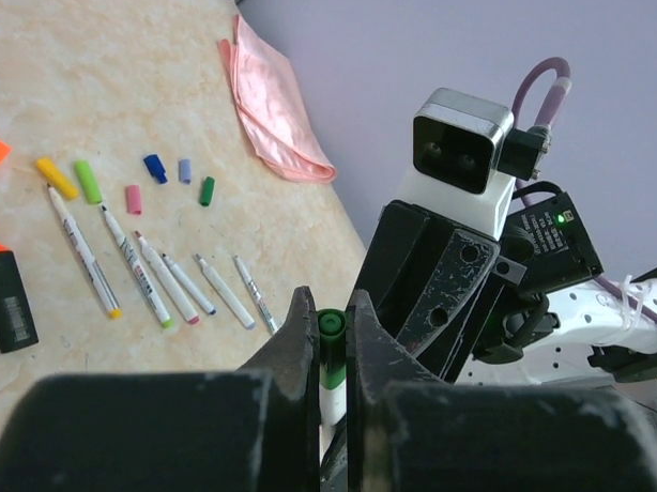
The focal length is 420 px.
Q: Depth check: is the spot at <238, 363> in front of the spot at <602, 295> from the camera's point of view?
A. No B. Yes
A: A
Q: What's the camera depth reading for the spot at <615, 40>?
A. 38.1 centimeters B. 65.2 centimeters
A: B
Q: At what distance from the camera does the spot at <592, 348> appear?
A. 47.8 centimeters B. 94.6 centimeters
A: A
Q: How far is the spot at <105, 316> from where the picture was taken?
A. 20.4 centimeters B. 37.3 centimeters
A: B
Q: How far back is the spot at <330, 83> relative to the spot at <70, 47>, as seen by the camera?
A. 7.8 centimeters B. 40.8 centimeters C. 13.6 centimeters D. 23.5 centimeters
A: B
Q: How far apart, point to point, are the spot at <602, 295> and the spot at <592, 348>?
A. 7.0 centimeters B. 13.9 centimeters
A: B
